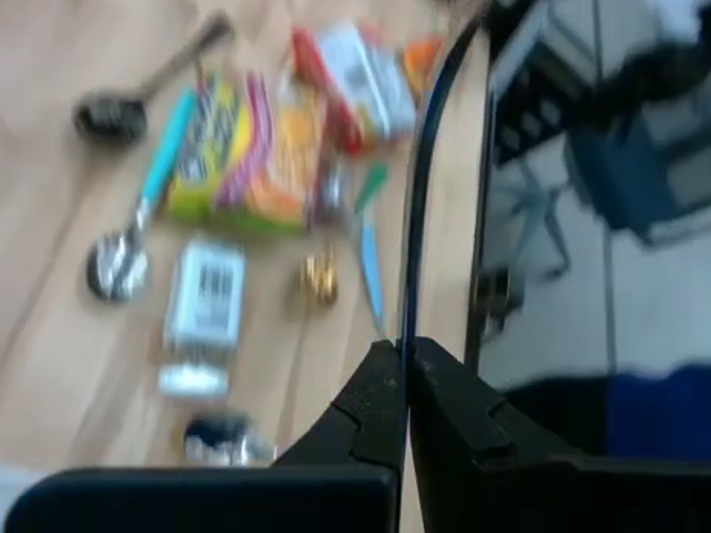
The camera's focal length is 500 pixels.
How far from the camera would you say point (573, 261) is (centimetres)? Its depth is about 219.7 centimetres.
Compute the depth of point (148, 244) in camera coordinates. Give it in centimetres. That's 36.2 centimetres.
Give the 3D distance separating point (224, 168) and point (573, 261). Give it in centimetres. Around 211.1 centimetres.
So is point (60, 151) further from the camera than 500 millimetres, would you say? No.
